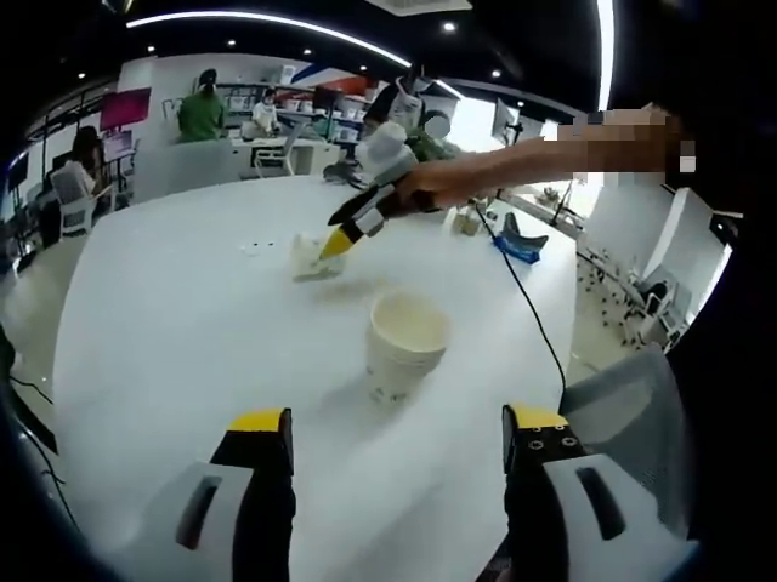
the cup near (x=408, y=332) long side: 11.2 cm.
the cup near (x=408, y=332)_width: 6.5 cm.
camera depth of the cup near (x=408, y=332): 24.3 cm.
